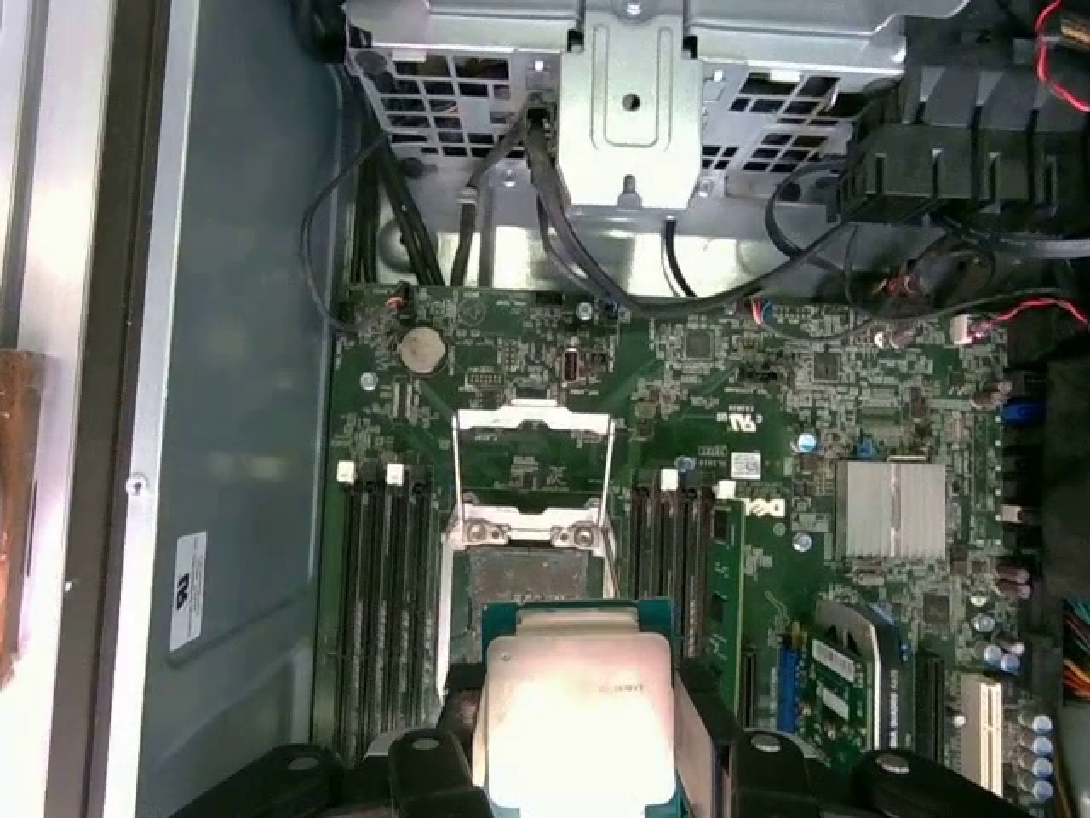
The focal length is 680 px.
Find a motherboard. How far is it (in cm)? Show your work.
Position in the image: (535, 443)
Opposite edges: (323, 514), (1003, 562)
Size in the image = sqrt((1003 - 323)^2 + (562 - 514)^2) = 682 px
True size ≈ 30.2 cm
Depth = focal length * true size / size in the image = 680 * 30.2 / 682 = 30.1 cm
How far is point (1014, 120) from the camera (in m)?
0.23
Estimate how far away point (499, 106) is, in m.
0.27
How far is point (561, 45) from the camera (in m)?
0.23
